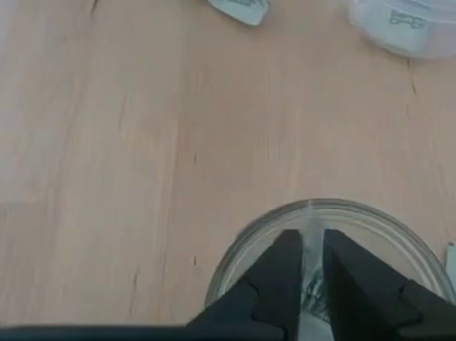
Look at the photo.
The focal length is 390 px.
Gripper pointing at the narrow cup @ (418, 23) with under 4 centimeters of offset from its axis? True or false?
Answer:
false
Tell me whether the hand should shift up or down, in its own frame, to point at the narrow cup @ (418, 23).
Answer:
Up.
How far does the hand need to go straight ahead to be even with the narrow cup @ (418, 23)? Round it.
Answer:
Approx. 0.09 meters.
